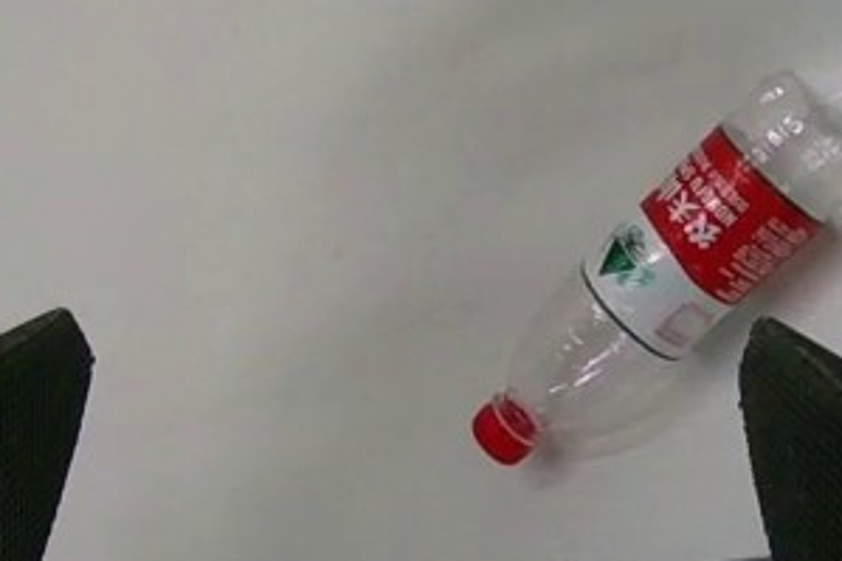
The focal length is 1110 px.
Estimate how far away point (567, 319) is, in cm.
51.3
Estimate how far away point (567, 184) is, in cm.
58.4
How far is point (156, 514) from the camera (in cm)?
74.1
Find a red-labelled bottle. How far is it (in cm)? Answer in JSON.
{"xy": [773, 170], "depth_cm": 45.5}
